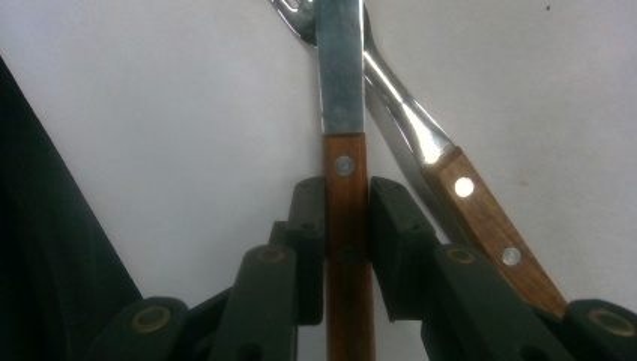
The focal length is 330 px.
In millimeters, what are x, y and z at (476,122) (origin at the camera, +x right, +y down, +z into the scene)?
(54, -20, 112)

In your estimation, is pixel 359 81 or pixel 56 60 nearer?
pixel 359 81

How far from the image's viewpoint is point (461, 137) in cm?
11.2

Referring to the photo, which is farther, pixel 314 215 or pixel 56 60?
pixel 56 60

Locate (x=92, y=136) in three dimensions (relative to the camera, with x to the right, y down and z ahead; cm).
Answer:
(-7.5, -1.5, 10.8)

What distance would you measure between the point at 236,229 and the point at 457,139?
0.268 ft

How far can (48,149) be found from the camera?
108mm

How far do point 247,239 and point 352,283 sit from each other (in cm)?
4.2

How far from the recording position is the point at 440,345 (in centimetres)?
6.3

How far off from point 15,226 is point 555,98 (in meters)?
0.189

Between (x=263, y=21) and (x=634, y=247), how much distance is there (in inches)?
5.96

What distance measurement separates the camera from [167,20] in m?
0.106

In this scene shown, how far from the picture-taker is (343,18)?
83mm

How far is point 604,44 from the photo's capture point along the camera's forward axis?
4.35 inches

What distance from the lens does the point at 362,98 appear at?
3.37 inches

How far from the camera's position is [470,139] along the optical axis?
0.112m
